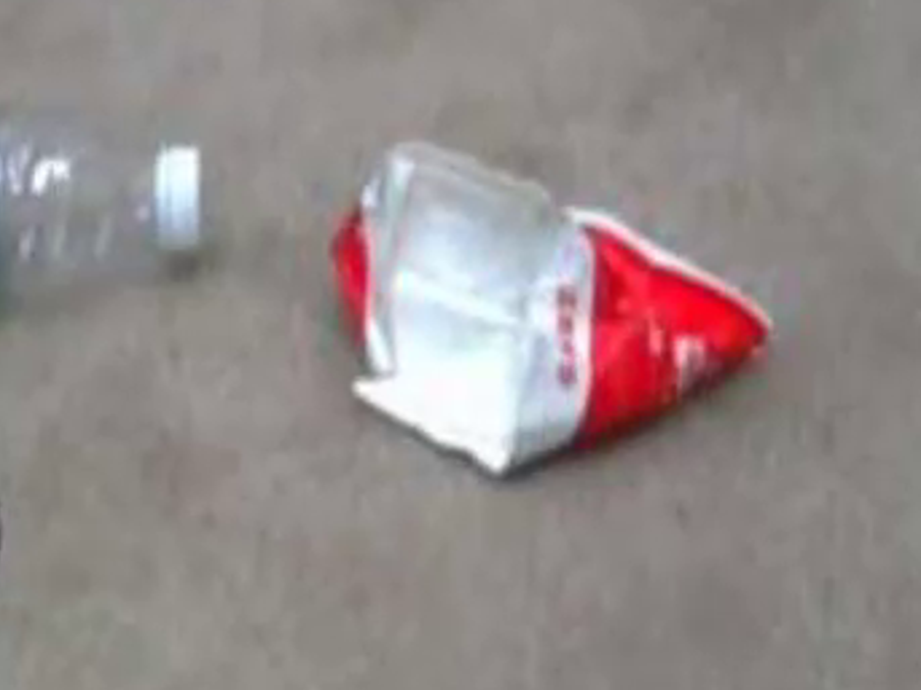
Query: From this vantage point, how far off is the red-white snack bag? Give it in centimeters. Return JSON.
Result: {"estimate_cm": 45.8}
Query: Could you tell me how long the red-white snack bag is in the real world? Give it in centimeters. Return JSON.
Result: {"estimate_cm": 13.7}
